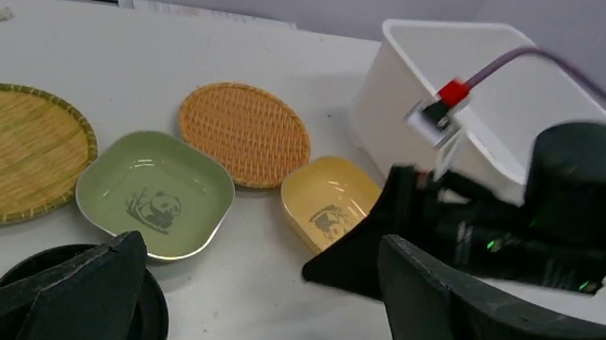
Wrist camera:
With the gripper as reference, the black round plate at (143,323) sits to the left.
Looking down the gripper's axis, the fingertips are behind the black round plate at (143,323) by 0.07 metres.
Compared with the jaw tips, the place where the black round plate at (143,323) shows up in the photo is lower.
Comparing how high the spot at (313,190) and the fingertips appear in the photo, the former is higher.
